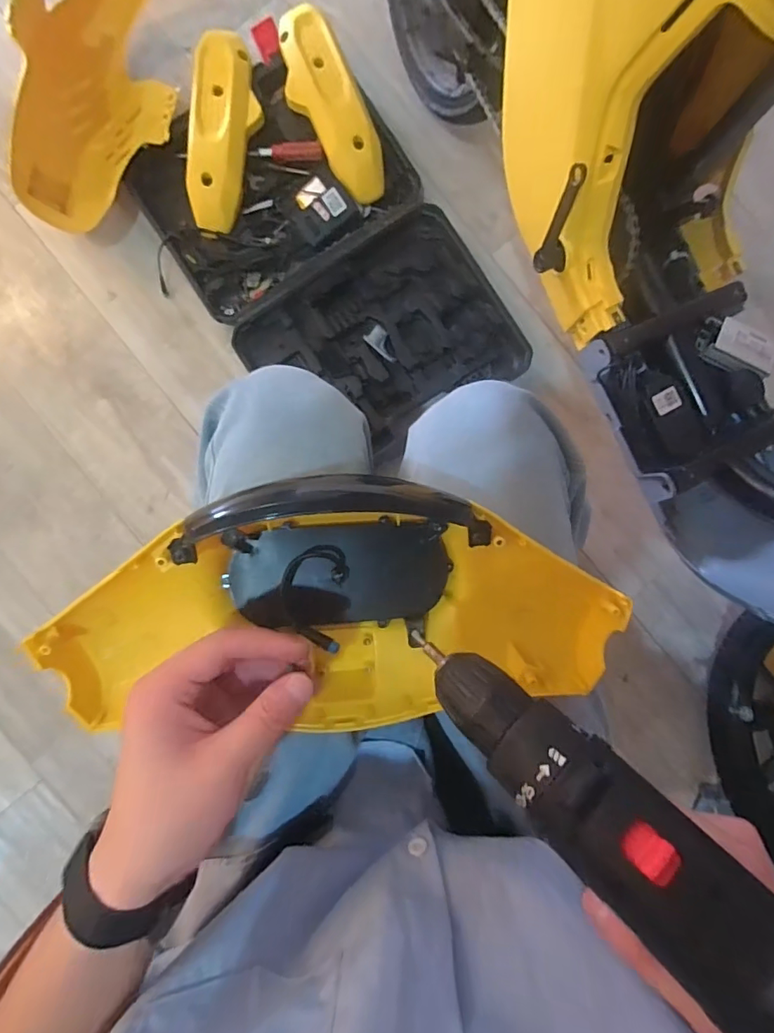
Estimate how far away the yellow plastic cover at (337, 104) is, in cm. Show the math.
Edges: (284, 13), (372, 204)
Real size ≈ 34.1 cm
Size in the image = √((372 − 284)² + (204 − 13)²) = 210 px
Focal length ≈ 490 px
Distance = focal length × real size ÷ size in the image = 490 × 34.1 ÷ 210 = 79.6 cm
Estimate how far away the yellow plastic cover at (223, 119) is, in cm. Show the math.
Edges: (232, 31), (215, 233)
Real size ≈ 33.4 cm
Size in the image = √((232 − 215)² + (233 − 31)²) = 203 px
Distance = focal length × real size ÷ size in the image = 490 × 33.4 ÷ 203 = 80.6 cm
